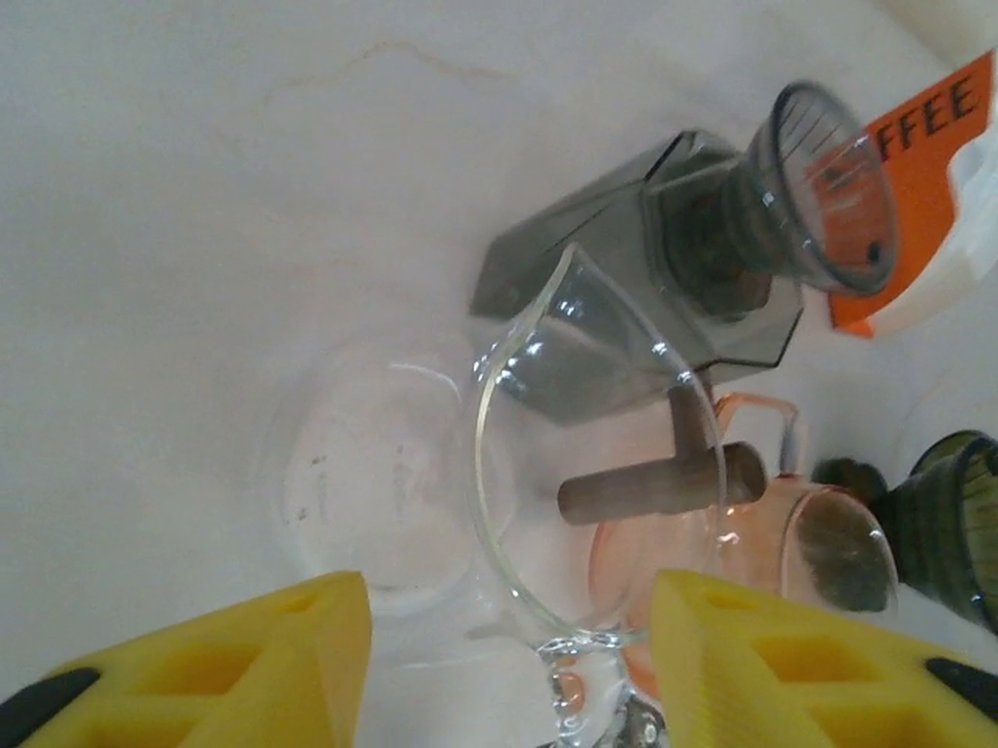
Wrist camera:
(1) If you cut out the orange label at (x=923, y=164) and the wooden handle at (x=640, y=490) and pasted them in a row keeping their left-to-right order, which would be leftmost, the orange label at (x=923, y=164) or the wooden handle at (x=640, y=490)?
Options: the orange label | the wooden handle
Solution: the wooden handle
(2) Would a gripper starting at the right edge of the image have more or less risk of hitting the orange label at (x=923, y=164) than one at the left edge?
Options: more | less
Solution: more
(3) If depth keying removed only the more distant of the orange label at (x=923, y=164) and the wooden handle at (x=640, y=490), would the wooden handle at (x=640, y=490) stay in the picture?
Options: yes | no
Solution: yes
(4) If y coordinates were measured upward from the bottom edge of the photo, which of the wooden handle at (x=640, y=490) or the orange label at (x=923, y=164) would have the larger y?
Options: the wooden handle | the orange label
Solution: the orange label
